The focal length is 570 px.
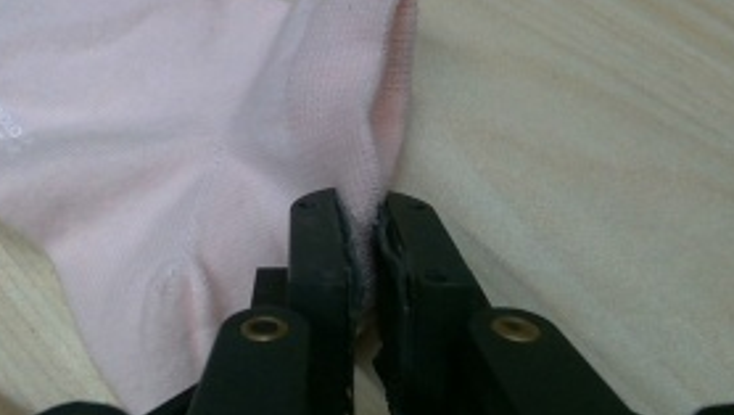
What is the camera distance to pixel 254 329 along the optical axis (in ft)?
0.23

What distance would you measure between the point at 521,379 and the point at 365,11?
0.07m

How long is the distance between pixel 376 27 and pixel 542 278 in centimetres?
5.8

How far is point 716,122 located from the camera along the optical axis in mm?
126

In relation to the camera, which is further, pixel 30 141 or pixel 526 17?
pixel 526 17

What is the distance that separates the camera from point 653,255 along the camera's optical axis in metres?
0.12

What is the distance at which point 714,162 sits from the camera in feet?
0.40

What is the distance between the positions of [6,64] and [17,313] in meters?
0.06

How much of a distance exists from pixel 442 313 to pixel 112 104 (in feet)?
0.27

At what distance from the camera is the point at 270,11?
12.2 centimetres

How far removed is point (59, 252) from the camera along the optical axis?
10.0cm

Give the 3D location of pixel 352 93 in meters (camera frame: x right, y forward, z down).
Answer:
(-0.003, 0.103, -0.020)

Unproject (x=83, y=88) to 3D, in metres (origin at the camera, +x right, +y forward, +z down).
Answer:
(-0.061, 0.117, -0.026)

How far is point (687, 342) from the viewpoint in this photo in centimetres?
11.3

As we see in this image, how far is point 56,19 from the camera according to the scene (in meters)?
0.12

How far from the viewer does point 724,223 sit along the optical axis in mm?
119

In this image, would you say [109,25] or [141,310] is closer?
[141,310]

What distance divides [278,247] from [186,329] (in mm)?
20

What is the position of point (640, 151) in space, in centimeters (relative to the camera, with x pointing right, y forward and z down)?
(5.6, 12.4, -1.1)
